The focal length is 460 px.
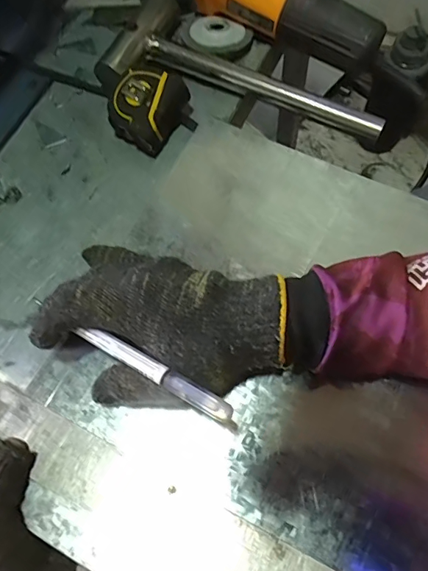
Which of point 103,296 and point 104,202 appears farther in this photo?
point 104,202

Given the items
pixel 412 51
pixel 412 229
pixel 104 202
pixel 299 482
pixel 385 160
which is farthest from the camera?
pixel 385 160

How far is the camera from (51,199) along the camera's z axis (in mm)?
455

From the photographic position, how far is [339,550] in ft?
0.946

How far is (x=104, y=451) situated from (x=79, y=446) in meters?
0.018

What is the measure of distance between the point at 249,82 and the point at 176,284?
274 millimetres

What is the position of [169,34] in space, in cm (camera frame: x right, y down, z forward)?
(-5.0, -28.0, 50.9)

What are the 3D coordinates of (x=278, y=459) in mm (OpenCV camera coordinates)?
(44, 119, 313)

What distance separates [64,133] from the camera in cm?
48.1

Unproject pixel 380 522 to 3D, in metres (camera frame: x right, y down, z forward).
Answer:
(0.108, 0.153, 0.295)

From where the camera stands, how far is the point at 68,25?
52.9 centimetres

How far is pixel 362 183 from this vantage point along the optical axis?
391 mm

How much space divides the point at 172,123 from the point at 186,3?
0.553 feet

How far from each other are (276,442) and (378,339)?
0.101 m

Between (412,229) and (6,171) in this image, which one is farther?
(6,171)

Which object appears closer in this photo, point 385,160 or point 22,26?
point 22,26

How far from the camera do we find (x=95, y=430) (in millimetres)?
322

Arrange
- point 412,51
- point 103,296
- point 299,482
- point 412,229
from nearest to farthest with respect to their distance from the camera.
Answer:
point 103,296
point 299,482
point 412,229
point 412,51

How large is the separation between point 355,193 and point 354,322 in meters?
0.157

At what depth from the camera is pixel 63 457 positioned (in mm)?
314

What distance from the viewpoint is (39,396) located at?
33.2 centimetres

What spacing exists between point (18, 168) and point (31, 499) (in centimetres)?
32.0

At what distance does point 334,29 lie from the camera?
45.0 cm
